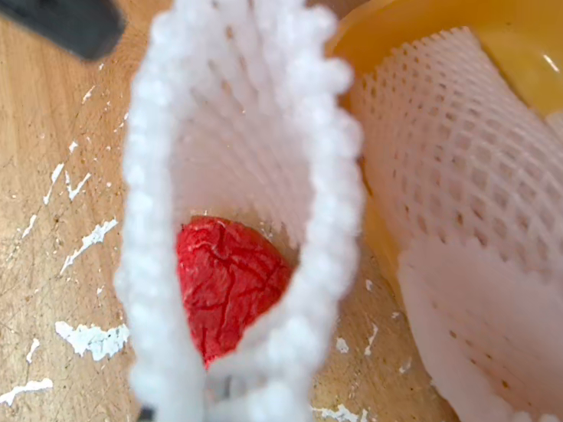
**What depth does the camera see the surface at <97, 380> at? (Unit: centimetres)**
approximately 26 centimetres

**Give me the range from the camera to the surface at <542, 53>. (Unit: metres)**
approximately 0.29 metres

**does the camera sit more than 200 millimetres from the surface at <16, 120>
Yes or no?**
yes

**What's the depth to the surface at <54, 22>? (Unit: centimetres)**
approximately 8 centimetres

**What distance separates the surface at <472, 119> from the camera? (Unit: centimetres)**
approximately 24 centimetres

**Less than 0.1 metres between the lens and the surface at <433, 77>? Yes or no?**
no

